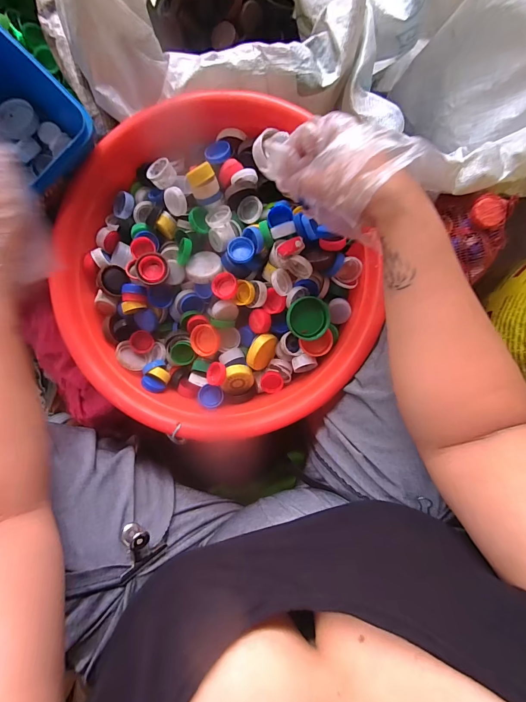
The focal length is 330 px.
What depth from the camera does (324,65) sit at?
1.242ft

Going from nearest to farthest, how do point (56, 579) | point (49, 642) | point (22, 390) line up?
point (49, 642)
point (56, 579)
point (22, 390)

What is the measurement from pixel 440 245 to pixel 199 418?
29.8cm

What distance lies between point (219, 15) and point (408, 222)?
0.462 metres

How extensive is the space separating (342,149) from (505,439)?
241mm

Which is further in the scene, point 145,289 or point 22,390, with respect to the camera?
point 145,289

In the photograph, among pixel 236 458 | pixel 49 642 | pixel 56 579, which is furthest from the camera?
pixel 236 458

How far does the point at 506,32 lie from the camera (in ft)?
1.467

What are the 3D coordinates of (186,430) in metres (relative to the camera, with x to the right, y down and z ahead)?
(-0.088, 0.091, 0.383)

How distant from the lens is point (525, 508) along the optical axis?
0.195m

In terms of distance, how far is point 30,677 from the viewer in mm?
174

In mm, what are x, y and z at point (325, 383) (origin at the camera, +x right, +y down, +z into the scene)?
(71, 37, 379)

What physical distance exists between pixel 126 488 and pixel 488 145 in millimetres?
619

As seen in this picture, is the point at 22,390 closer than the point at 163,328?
Yes

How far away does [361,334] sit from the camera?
37.0 cm

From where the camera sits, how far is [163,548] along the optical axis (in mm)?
337

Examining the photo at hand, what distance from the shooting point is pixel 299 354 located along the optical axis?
0.404 metres

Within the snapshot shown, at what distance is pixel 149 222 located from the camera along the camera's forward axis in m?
0.412

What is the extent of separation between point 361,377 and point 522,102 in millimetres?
475

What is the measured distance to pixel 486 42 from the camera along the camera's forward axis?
18.37 inches

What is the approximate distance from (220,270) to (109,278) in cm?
14.2

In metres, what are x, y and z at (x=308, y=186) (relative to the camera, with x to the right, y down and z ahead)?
(0.038, -0.137, 0.277)
